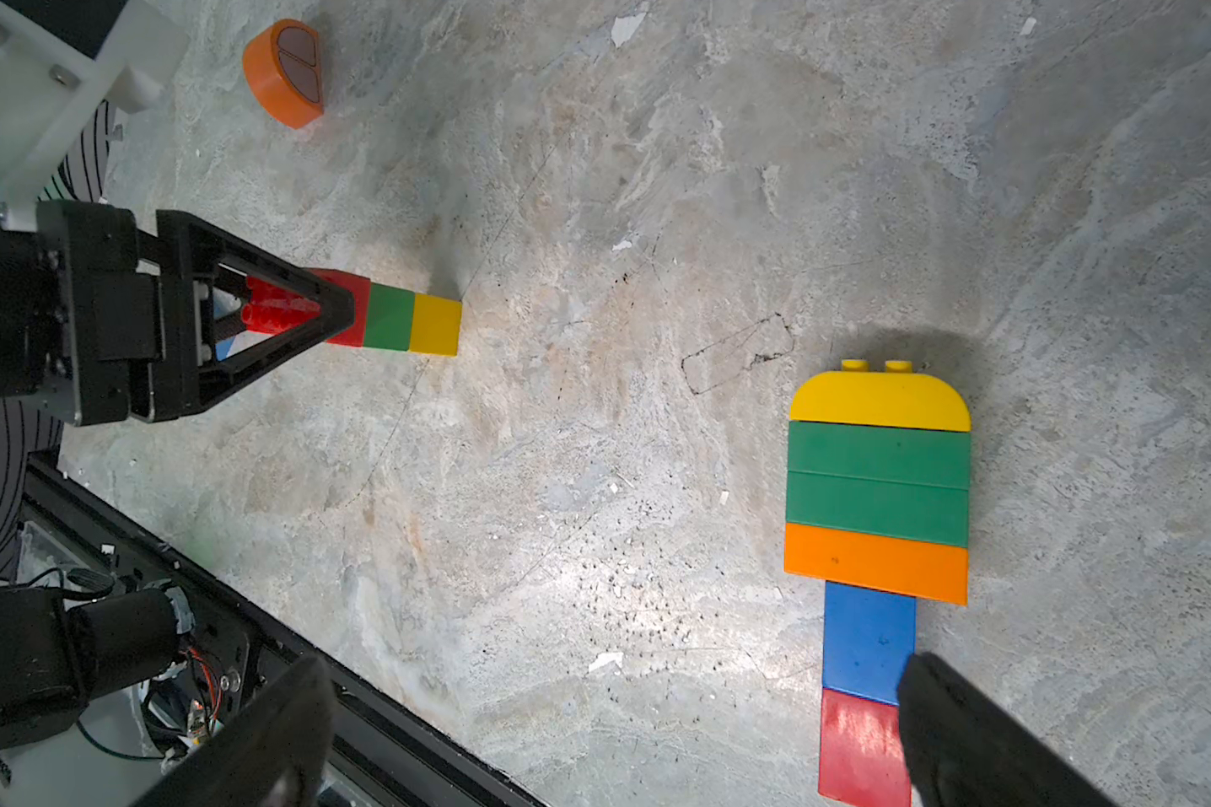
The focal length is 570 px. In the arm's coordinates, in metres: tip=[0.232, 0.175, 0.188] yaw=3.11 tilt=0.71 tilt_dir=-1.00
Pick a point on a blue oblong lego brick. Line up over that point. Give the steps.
Blue oblong lego brick: at (869, 644)
Going straight down, the gripper lands at: (784, 526)
Offset right in the image ≈ 0.035 m
Offset up in the image ≈ -0.034 m
Image right, in the arm's axes = (cos(yaw), sin(yaw)) = (cos(3.11), sin(3.11)) = (-1.000, 0.032)
Image up, in the arm's axes = (-sin(yaw), cos(yaw)) = (-0.032, -1.000)
Move = offset right · image right + offset up · image up = 0.035 · (-1.000, 0.032) + (-0.034) · (-0.032, -1.000) = (-0.034, 0.035) m
Target = tip + move = (0.232, 0.175) + (-0.034, 0.035) = (0.198, 0.210) m
Distance to move = √((-0.034)² + 0.035²) = 0.049 m
Lined up to begin with (within 0.02 m)? 0.049 ≥ 0.02, so no
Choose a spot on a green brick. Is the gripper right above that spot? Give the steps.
Green brick: at (852, 451)
Going straight down, the gripper lands at: (784, 526)
Offset right in the image ≈ 0.031 m
Offset up in the image ≈ 0.034 m
Image right, in the arm's axes = (cos(yaw), sin(yaw)) = (cos(3.11), sin(3.11)) = (-1.000, 0.032)
Image up, in the arm's axes = (-sin(yaw), cos(yaw)) = (-0.032, -1.000)
Move = offset right · image right + offset up · image up = 0.031 · (-1.000, 0.032) + 0.034 · (-0.032, -1.000) = (-0.032, -0.033) m
Target = tip + move = (0.232, 0.175) + (-0.032, -0.033) = (0.200, 0.142) m
Distance to move = √((-0.032)² + (-0.033)²) = 0.046 m
Lined up (within 0.02 m)? 0.046 ≥ 0.02, so no
